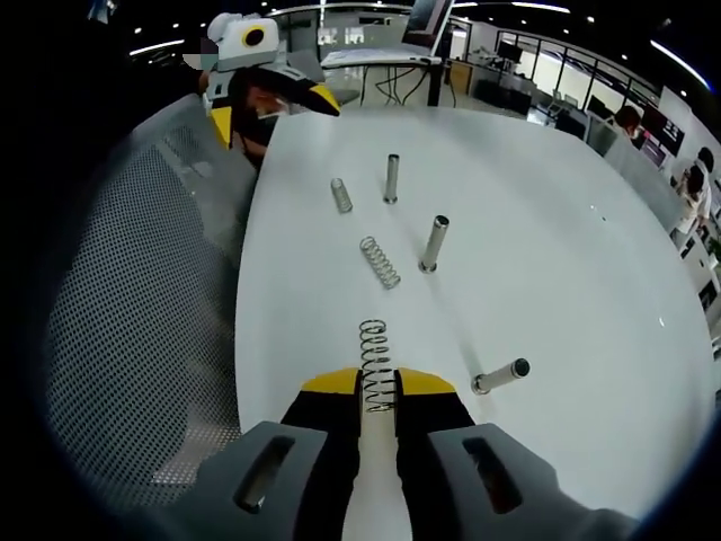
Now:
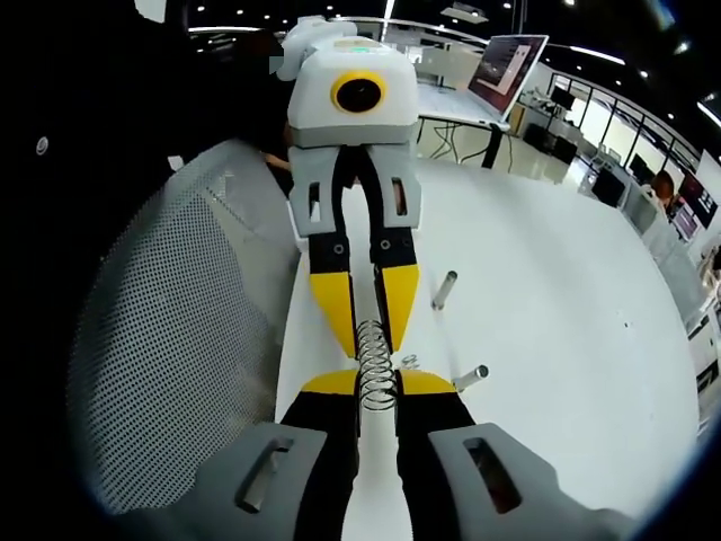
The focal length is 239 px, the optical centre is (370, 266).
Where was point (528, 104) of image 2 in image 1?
[476, 62]
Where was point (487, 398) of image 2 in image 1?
[466, 277]
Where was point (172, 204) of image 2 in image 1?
[133, 149]
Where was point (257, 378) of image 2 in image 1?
[217, 307]
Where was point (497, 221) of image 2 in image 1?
[443, 139]
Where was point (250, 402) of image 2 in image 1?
[210, 330]
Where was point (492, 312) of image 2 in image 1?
[450, 202]
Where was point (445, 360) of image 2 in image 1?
[407, 244]
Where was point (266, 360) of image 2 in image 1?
[227, 290]
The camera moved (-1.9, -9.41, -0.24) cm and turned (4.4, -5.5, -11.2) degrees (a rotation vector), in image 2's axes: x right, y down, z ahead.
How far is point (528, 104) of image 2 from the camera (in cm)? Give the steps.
Same point in image 1: (476, 62)
Lens distortion: too large to triangulate
Depth by eye ≈ 327.6 cm
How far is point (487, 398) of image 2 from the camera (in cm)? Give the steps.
Same point in image 1: (466, 277)
Lens distortion: too large to triangulate
Depth by eye ≈ 20.2 cm
